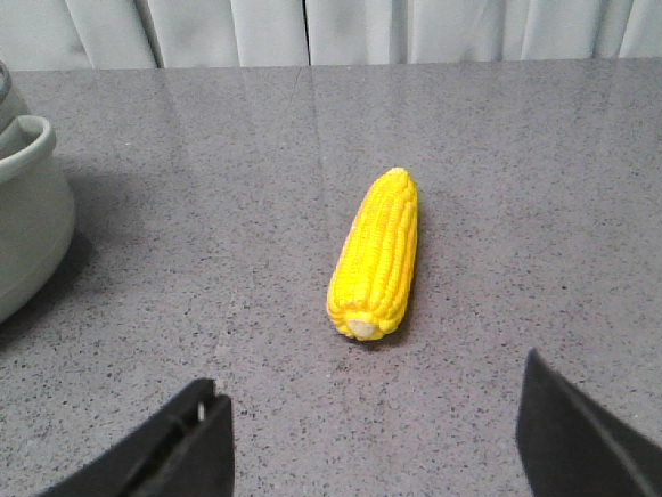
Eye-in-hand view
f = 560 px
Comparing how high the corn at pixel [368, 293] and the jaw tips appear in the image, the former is higher.
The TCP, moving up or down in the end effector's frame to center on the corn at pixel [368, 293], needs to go 67 mm down.
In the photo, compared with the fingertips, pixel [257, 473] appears lower.
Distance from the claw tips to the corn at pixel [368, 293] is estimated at 224 mm.
